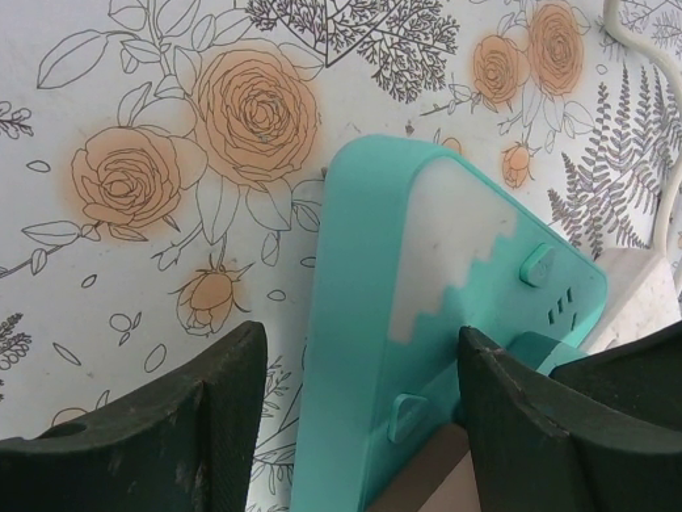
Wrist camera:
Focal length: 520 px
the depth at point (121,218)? 13.6 centimeters or so.
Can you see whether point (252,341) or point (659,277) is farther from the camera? The farther one is point (659,277).
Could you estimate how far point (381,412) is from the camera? 13.1 centimeters from the camera.
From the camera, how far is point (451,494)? I'd estimate 13.0 centimeters.
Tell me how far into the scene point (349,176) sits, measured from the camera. It's about 13.3 centimeters away.
